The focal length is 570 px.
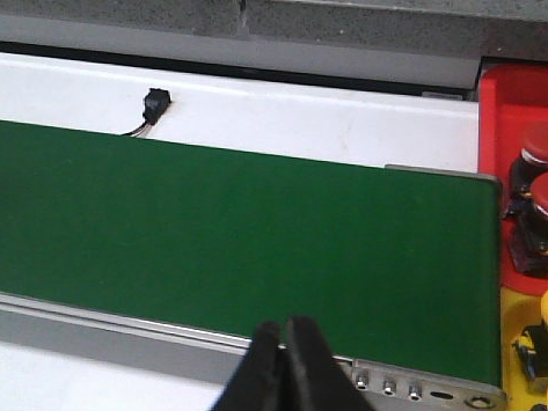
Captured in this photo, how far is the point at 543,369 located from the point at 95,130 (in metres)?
0.434

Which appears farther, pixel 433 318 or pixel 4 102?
pixel 4 102

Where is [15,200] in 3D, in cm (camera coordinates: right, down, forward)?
(-18.2, -0.3, 40.7)

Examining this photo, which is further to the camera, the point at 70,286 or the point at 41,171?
the point at 41,171

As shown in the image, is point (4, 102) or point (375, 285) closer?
point (375, 285)

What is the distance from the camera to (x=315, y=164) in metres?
0.409

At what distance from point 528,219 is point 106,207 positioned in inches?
11.41

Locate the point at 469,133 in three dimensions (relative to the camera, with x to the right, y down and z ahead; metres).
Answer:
(0.179, -0.066, 0.521)

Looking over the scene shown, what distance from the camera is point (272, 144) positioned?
0.530 metres

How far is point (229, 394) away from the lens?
0.085 m

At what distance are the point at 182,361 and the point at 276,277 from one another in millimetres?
100

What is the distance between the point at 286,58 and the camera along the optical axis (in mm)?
575

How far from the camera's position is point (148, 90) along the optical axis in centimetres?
59.4

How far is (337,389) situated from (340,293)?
0.844ft

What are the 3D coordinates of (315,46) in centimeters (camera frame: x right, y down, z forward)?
(4.0, -15.3, 55.3)

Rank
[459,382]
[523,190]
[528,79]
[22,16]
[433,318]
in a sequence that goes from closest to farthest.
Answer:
[459,382] < [433,318] < [523,190] < [528,79] < [22,16]

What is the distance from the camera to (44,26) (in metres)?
0.619

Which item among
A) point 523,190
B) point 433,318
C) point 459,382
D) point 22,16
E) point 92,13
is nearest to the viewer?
point 459,382

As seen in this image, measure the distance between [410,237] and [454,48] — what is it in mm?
226

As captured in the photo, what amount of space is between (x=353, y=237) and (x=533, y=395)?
0.479 feet

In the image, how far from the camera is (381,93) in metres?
0.572

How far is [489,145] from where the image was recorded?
0.464m

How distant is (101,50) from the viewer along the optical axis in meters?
0.629
